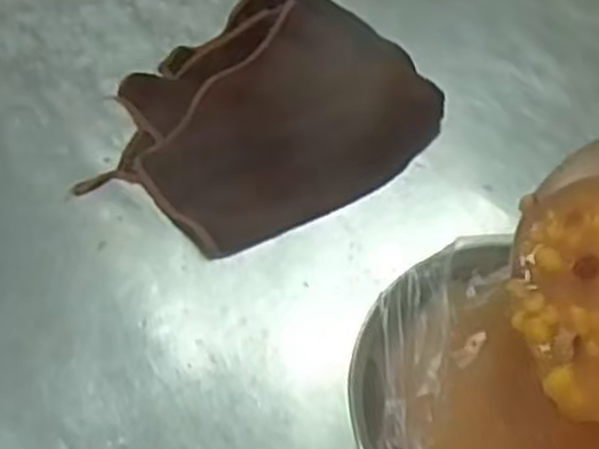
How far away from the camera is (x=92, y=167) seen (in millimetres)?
532

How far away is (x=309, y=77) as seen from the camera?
21.21 inches

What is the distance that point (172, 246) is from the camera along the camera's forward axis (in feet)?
1.643

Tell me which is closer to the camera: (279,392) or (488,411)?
(488,411)

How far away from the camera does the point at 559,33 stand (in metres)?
0.575

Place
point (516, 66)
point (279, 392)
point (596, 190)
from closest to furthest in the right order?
point (596, 190), point (279, 392), point (516, 66)

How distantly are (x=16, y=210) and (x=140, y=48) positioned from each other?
0.469ft

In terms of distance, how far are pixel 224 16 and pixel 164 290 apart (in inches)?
8.43

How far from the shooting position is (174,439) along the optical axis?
0.440 meters

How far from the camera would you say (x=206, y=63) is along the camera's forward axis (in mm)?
555

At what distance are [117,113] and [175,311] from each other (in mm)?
149

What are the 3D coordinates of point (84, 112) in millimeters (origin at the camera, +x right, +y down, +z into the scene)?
(-140, -73, 553)

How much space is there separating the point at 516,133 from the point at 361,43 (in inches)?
4.54

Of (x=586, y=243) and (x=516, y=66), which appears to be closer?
(x=586, y=243)

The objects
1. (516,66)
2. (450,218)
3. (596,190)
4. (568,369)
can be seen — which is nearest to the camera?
(568,369)

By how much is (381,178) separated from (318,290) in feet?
0.284

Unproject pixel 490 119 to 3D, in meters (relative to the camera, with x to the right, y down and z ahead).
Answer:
(0.122, -0.067, 0.536)

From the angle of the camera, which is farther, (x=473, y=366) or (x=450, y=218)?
(x=450, y=218)

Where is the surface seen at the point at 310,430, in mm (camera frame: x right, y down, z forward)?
(6, 105, 440)

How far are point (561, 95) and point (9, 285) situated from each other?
360 millimetres

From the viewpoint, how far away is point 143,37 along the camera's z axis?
58.6 cm

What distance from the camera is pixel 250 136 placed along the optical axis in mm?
524

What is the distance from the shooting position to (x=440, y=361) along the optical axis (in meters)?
0.362
